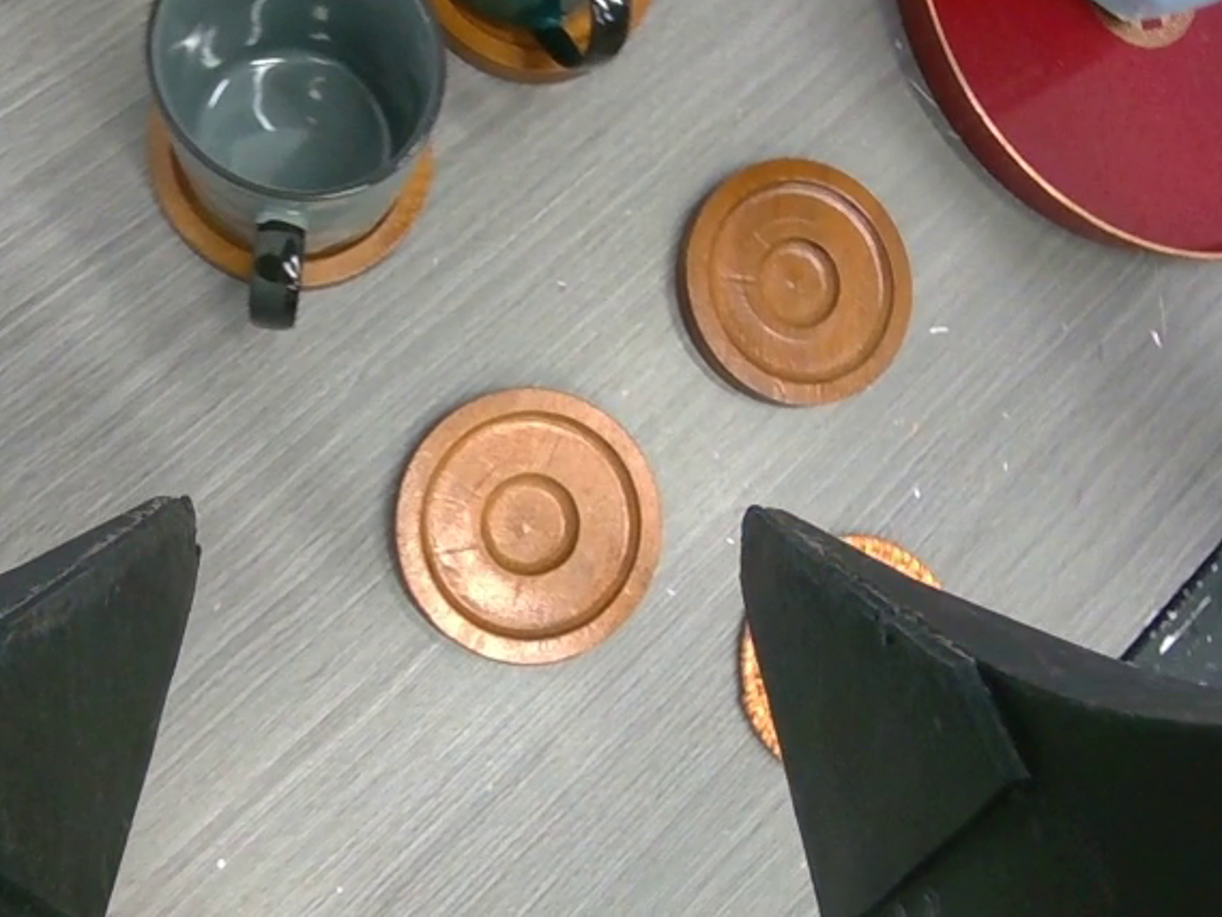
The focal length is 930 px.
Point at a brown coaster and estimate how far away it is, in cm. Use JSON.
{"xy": [529, 492], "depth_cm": 37.4}
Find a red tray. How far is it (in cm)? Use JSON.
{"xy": [1199, 149], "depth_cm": 46.8}
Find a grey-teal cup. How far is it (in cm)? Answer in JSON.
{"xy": [295, 46], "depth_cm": 34.9}
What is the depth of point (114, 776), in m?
0.117
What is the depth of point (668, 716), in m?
0.385
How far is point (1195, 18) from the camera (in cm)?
47.4
